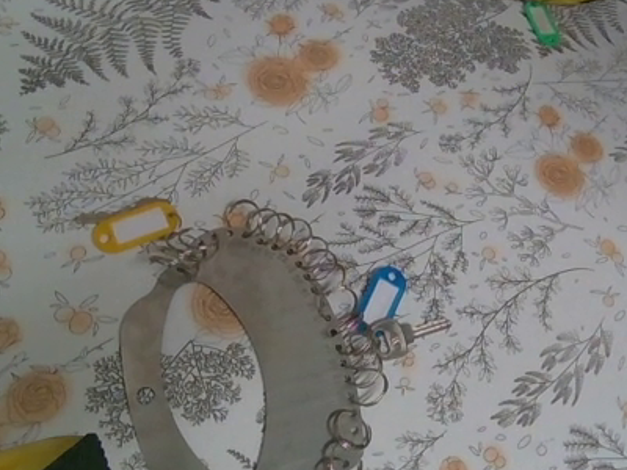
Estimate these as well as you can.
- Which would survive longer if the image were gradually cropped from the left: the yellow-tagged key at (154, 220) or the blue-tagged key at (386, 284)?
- the blue-tagged key
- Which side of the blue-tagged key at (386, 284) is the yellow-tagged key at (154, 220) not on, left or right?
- right
